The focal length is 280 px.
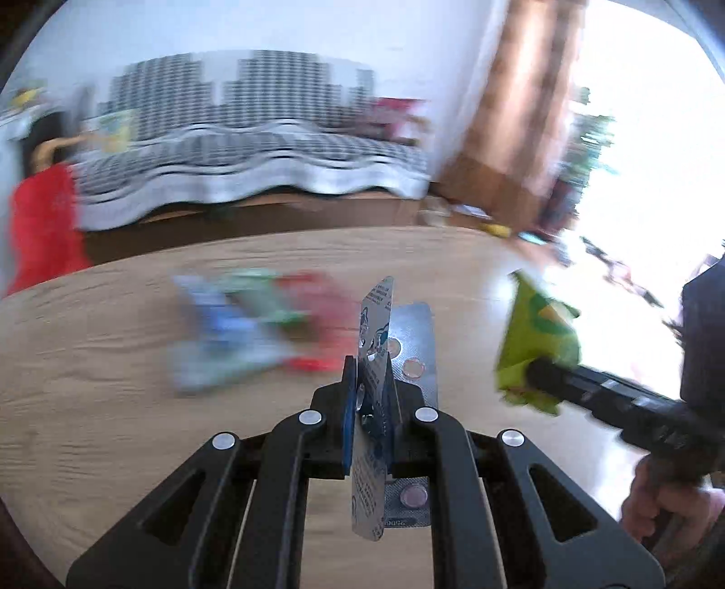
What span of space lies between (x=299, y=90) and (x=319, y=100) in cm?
13.0

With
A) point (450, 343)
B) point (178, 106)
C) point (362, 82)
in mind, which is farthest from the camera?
point (362, 82)

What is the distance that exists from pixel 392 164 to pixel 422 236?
0.696 metres

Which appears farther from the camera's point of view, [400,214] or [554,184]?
[554,184]

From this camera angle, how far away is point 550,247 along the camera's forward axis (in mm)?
2065

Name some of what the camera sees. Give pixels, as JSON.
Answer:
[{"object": "wooden table", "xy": [91, 407]}]

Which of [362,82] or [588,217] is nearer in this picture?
[362,82]

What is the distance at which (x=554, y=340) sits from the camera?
12.7cm

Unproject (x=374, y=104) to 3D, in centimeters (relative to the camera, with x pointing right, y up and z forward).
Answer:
(5.7, 97.2, 119.3)

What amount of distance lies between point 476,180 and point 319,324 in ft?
7.427

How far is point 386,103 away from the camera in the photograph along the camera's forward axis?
1.157 metres

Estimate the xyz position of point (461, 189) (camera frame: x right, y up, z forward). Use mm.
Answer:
(838, 893, 2161)

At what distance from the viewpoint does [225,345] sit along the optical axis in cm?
23.6

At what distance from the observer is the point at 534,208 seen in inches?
69.73

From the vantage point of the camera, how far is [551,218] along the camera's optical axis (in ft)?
6.650

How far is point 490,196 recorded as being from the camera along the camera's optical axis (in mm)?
2058

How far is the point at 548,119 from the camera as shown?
141.5 cm

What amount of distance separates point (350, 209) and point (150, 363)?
1552 mm
